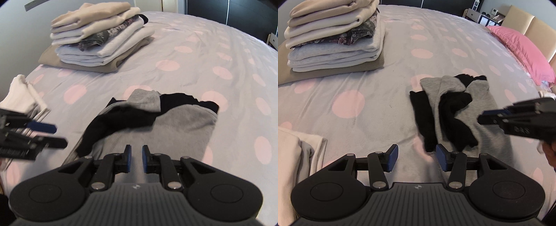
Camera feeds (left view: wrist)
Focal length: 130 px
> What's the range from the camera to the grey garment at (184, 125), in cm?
About 21 cm from the camera.
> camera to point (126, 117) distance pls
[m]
Approximately 0.21 m.
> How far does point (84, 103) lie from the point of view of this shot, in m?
Its depth is about 0.30 m.
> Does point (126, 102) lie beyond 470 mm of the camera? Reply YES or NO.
NO
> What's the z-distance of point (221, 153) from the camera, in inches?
Roughly 8 in.
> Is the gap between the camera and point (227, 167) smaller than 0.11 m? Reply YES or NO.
NO
